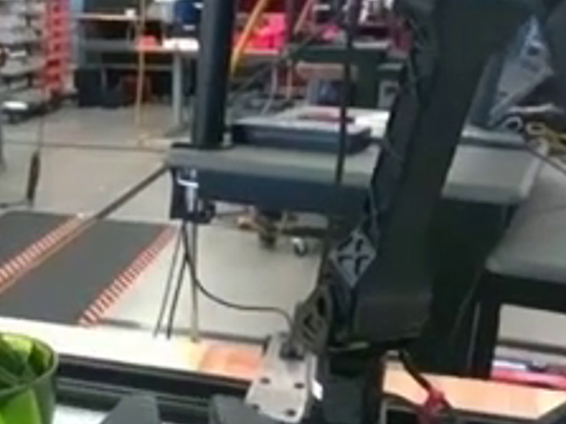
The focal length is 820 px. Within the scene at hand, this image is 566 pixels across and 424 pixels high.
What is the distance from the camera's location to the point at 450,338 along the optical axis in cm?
120.5

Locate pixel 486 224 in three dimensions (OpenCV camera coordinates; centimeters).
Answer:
(25.2, 1.9, 113.2)

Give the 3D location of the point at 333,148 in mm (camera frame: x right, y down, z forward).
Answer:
(66, -90, 1244)

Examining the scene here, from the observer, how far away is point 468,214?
1131 mm

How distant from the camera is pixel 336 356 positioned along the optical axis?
2.356ft

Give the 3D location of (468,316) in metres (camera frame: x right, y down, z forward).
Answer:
(0.247, 0.146, 1.198)

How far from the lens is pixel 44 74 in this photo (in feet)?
18.832

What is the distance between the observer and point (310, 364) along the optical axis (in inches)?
31.89

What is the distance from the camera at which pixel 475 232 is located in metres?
1.139

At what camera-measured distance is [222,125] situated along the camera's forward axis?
123.7cm

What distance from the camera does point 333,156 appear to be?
48.42 inches

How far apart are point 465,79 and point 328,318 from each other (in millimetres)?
222

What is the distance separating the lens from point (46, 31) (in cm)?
564.4
